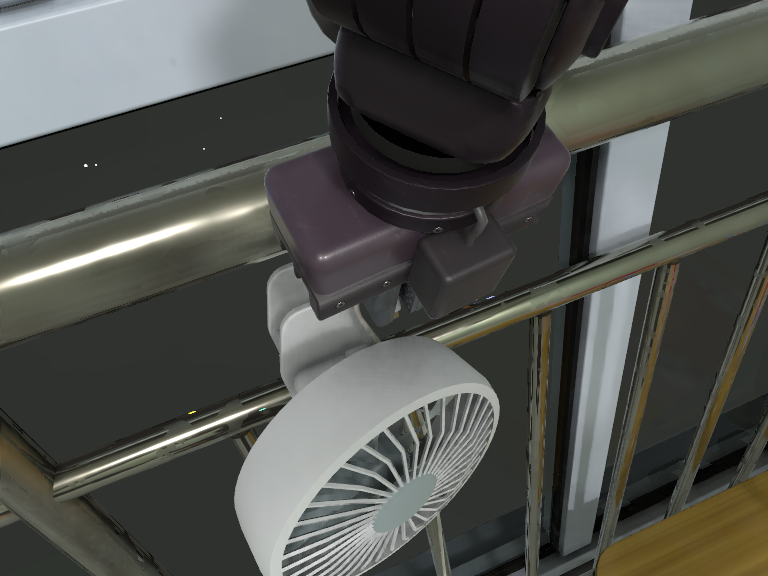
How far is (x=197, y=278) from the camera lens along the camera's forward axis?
0.930 ft

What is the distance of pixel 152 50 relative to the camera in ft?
0.935

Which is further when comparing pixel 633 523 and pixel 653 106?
pixel 633 523

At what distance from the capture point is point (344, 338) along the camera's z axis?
1.119 ft

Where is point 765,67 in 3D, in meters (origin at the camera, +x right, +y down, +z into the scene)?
(0.239, -0.138, 0.331)

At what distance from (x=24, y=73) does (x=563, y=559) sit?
3.444 feet

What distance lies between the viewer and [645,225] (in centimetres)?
52.1

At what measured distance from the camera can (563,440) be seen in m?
0.748

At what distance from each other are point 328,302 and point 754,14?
330 mm

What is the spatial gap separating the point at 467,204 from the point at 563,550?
3.202 ft

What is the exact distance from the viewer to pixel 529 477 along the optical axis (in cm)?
59.0

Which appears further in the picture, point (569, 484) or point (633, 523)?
point (633, 523)

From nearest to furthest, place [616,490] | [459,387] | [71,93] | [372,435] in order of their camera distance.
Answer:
[372,435] < [459,387] < [71,93] < [616,490]

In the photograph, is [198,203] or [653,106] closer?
[198,203]

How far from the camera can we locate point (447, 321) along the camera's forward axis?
401 mm

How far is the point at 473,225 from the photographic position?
0.193 metres

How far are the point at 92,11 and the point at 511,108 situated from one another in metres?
0.240

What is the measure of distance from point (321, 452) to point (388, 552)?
0.129 m

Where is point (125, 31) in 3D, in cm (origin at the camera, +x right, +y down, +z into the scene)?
(-13.5, -13.4, 27.6)

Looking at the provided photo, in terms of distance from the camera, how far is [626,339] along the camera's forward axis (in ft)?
2.053

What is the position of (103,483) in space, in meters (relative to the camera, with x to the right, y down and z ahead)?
(-0.191, 0.133, 0.359)

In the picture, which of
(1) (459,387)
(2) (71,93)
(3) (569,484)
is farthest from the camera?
(3) (569,484)

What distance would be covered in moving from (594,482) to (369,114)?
0.830 metres
